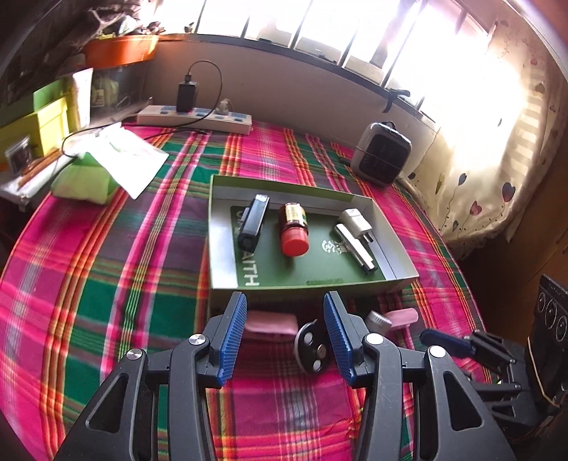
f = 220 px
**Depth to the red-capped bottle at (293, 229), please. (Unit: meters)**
0.223 meters.

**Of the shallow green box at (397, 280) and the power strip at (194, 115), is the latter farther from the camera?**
Yes.

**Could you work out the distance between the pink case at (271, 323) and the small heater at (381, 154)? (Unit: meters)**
0.418 meters.

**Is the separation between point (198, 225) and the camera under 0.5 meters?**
Yes.

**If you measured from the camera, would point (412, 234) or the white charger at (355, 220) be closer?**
The white charger at (355, 220).

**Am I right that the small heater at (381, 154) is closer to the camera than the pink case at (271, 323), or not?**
No.

